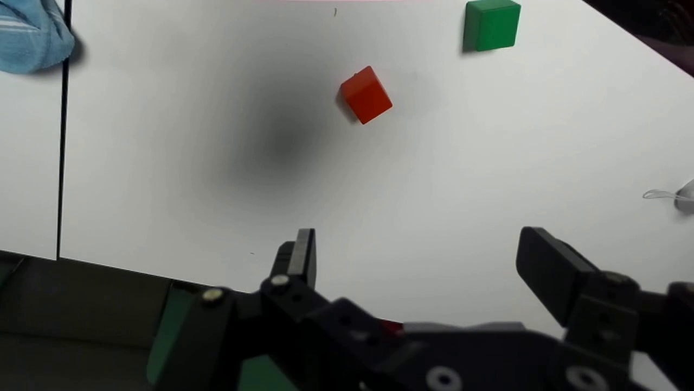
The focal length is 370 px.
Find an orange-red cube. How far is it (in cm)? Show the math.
Pixel: (367, 96)
Edge pixels: (353, 76), (378, 114)
Apparent size = sqrt((378 - 353)^2 + (114 - 76)^2) = 45 px
Physical size ≈ 6.5 cm
Depth = focal length * physical size / apparent size = 370 * 6.5 / 45 = 53.4 cm
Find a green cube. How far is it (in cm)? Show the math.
Pixel: (493, 25)
Edge pixels: (463, 26), (517, 26)
Apparent size = 517 - 463 = 54 px
Physical size ≈ 6.8 cm
Depth = focal length * physical size / apparent size = 370 * 6.8 / 54 = 46.6 cm
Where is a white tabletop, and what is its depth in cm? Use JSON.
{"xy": [461, 163], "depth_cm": 64.9}
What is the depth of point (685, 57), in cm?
71.8
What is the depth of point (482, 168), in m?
0.663
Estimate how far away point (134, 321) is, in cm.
140.7
